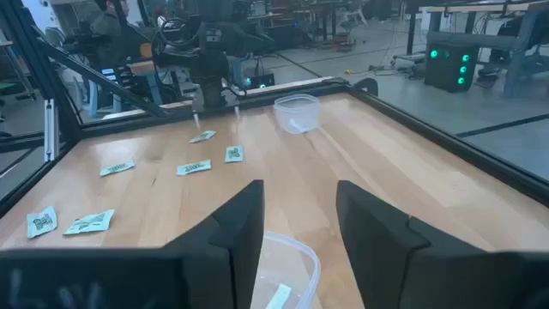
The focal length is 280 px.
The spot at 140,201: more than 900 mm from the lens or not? No
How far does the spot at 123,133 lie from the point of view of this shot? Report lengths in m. Around 0.705 m
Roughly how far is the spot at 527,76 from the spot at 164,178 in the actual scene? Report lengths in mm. Around 4026 mm
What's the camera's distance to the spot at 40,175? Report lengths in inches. Around 21.5 in
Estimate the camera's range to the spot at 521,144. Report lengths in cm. Around 191.0 cm
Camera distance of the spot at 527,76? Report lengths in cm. Around 302.5 cm
